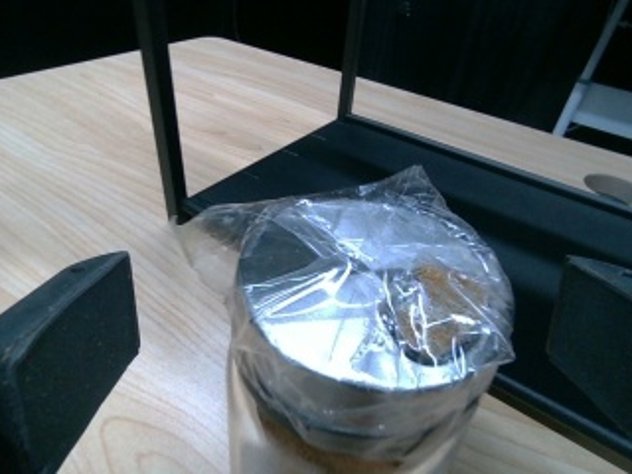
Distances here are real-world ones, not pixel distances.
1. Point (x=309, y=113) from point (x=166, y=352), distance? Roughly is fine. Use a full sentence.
Point (x=166, y=352) lies at a distance from point (x=309, y=113) of about 0.25 metres.
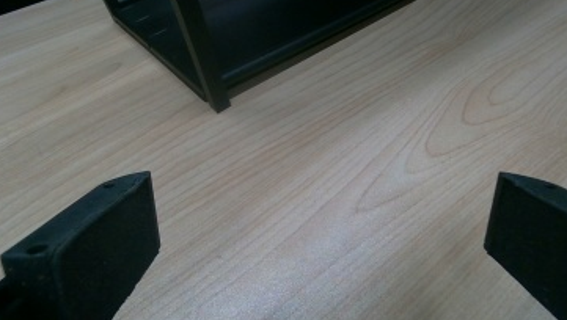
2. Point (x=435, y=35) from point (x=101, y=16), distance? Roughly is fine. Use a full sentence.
Point (x=101, y=16) lies at a distance from point (x=435, y=35) of about 0.36 metres.
